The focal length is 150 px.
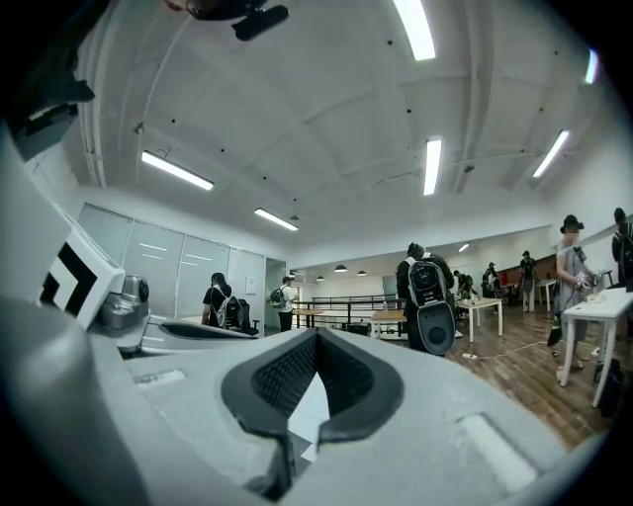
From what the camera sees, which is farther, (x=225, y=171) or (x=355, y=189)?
(x=355, y=189)

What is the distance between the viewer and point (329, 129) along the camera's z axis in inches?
79.19

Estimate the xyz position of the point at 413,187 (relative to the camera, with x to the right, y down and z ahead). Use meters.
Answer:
(2.280, -1.593, 3.054)

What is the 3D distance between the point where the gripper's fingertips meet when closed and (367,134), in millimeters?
2934

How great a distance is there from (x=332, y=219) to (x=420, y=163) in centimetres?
274.9

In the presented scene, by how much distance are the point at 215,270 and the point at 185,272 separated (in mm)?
639

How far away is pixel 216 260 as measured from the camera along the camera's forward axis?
9.681ft

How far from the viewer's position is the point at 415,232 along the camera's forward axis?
126.12 inches

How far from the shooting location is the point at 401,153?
2283 mm

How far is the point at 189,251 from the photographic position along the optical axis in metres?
2.472

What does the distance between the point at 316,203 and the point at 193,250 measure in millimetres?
3107

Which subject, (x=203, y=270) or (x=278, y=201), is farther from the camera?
(x=278, y=201)

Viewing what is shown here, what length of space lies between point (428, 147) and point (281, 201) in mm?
3267

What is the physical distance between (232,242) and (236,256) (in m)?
0.356

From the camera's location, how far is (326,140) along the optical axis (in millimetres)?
2208

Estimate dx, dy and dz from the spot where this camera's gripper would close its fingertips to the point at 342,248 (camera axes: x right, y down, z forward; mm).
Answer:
(677, -196, 4005)

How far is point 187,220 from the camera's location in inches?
98.66

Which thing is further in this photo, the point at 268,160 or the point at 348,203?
the point at 348,203

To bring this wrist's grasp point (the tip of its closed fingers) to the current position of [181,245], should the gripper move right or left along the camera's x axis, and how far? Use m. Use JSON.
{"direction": "left", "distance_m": 2.709}

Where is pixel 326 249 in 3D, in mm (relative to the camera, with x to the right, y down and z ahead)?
(243, -122, 4357)

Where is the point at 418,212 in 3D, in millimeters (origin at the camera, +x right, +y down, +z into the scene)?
(2491, -1015, 3246)

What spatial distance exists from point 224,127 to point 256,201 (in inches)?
76.64

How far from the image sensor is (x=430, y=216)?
3081mm

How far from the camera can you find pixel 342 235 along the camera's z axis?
4.192m

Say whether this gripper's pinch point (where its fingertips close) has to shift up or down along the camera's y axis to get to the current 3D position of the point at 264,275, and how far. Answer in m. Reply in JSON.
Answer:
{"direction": "down", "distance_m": 0.553}
